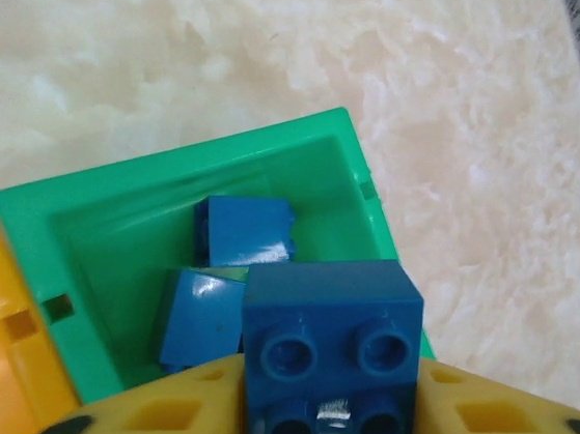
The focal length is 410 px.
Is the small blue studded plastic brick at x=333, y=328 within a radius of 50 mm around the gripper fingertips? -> Yes.
